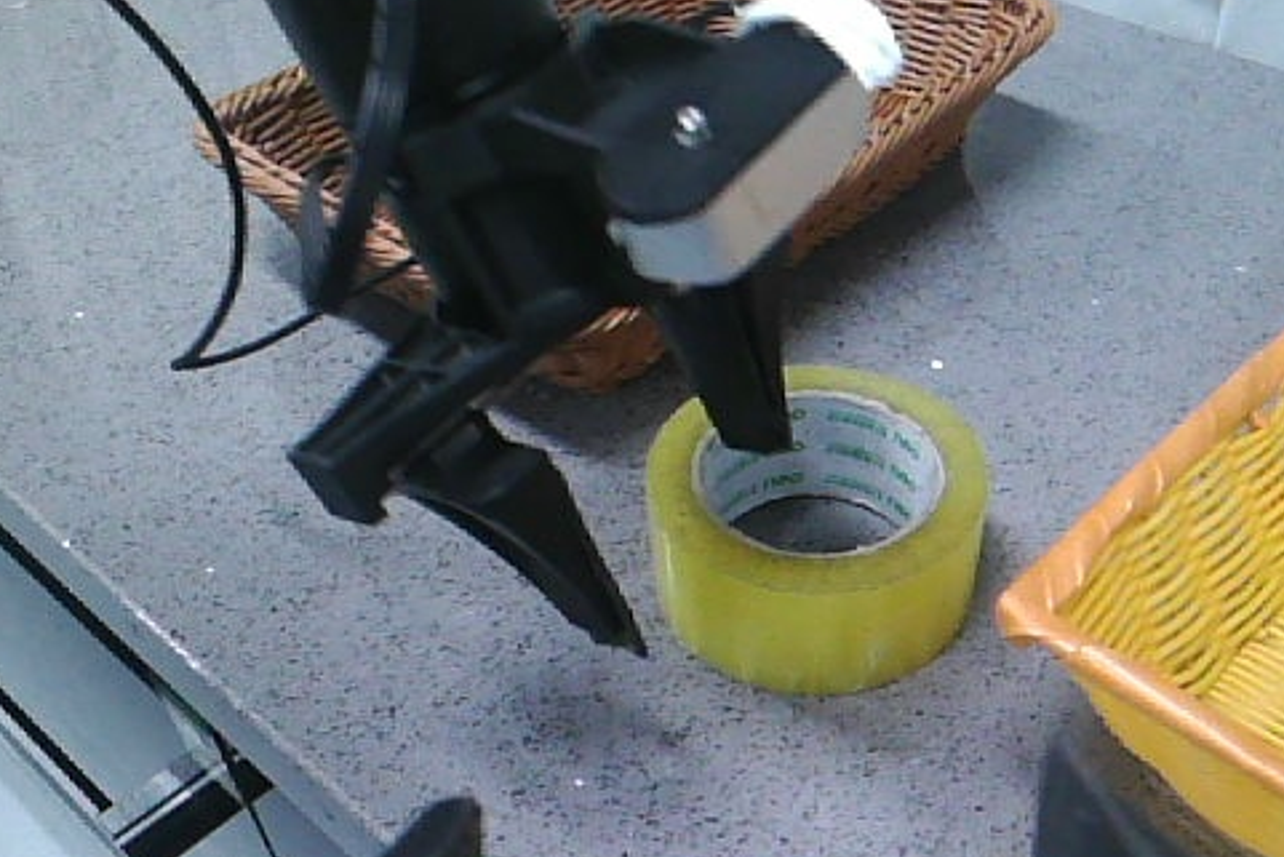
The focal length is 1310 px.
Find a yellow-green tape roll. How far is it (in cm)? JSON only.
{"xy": [788, 620], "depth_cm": 39.4}
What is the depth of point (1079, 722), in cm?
40.8
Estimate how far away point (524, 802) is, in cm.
38.9
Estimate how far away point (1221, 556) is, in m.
0.397
